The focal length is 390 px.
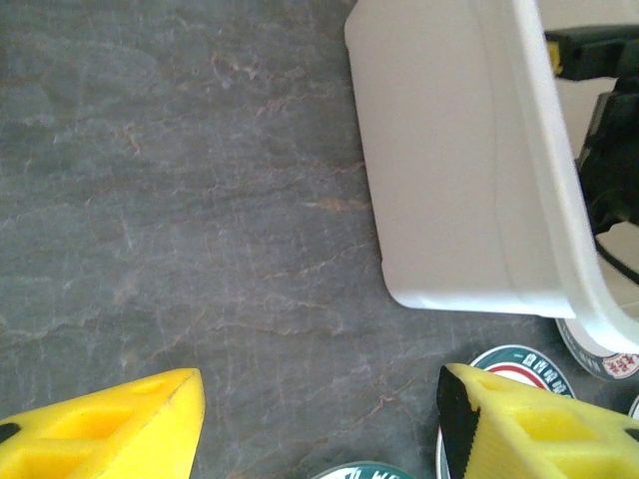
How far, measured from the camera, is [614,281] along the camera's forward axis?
31.9 cm

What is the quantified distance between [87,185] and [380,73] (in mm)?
228

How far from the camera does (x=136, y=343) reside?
0.248m

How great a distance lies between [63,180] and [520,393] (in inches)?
10.71

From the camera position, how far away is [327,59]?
1.149ft

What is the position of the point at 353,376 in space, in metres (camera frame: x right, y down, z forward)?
(0.031, 0.106, 0.305)

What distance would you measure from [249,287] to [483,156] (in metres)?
0.176

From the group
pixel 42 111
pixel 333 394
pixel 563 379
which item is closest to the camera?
pixel 42 111

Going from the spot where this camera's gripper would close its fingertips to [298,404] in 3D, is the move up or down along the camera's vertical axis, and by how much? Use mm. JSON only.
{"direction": "down", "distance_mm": 84}

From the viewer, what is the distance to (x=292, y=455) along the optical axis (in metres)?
0.275

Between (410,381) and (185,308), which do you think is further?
(410,381)

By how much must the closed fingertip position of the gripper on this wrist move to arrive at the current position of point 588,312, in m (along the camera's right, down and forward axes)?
(0.114, -0.004, 0.070)

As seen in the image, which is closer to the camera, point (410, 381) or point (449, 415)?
point (449, 415)

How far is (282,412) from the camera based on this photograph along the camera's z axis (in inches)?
10.92

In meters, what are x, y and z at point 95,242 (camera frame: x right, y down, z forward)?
(-0.140, 0.002, 0.248)

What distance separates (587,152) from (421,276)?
129 mm

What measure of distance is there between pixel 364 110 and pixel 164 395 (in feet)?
0.990

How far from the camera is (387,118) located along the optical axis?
0.304 m

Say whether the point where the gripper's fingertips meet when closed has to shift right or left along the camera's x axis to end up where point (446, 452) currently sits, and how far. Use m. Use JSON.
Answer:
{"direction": "right", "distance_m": 0.029}

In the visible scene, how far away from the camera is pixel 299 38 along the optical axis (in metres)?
0.341

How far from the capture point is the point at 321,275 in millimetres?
310

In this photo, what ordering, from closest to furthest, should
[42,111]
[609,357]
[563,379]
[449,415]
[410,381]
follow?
[449,415] → [42,111] → [410,381] → [563,379] → [609,357]

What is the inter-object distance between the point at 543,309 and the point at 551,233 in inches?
1.90

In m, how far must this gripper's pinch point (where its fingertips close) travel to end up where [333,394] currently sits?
0.219

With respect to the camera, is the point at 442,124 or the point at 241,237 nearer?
the point at 442,124

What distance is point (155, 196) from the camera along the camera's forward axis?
10.58 inches

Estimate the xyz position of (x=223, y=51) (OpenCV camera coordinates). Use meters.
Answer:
(-0.072, -0.150, 0.309)
